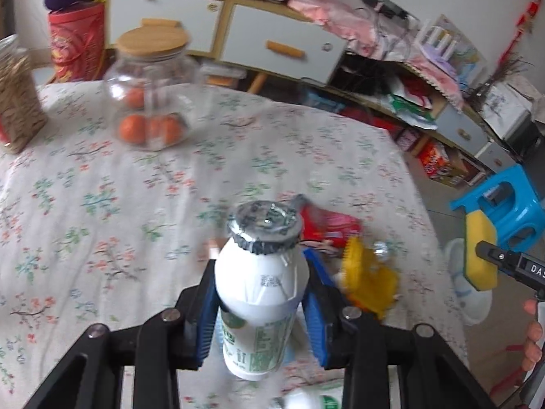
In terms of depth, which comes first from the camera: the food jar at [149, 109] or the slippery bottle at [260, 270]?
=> slippery bottle
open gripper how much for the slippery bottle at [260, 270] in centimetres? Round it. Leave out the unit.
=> 3
